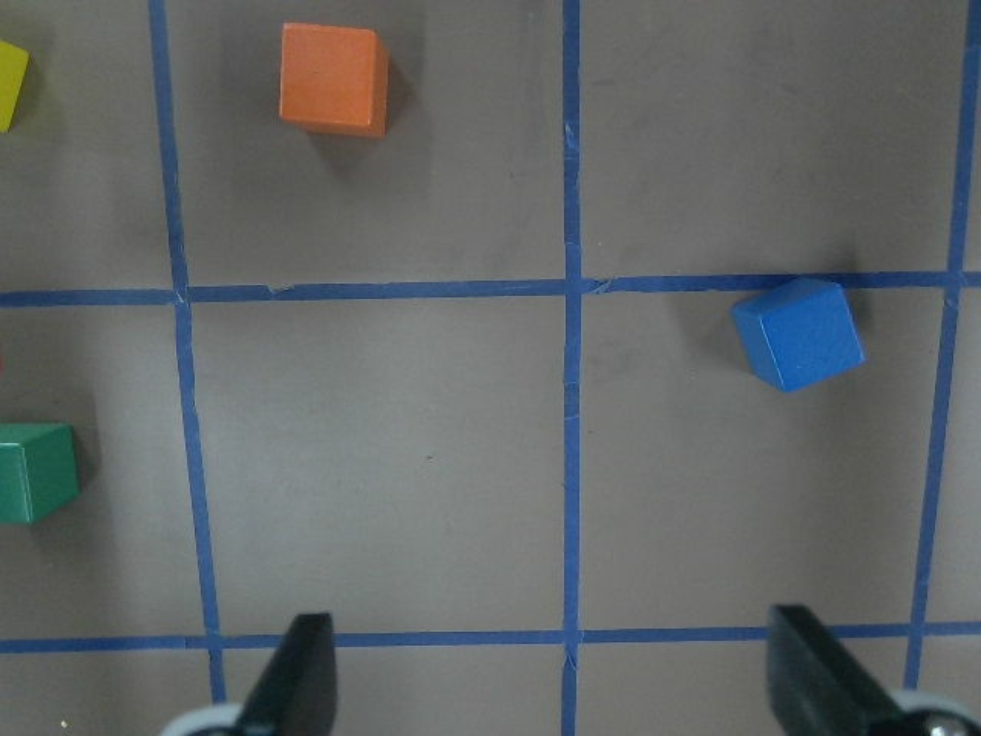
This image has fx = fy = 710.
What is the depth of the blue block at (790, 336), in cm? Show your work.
Actual span ≈ 6.0 cm
Endpoints: (747, 352), (849, 315)
Span in pixels = √((849 - 747)² + (352 - 315)²) = 109 px
Distance = focal length · actual span / span in pixels = 710 · 6.0 / 109 = 39.1 cm
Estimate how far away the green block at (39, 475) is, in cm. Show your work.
Actual span ≈ 5.9 cm
Endpoints: (39, 423), (39, 519)
Span in pixels = 519 - 423 = 96 px
Distance = focal length · actual span / span in pixels = 710 · 5.9 / 96 = 43.6 cm
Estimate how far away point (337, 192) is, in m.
0.432
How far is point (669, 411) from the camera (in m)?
0.457
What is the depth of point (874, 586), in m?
0.479
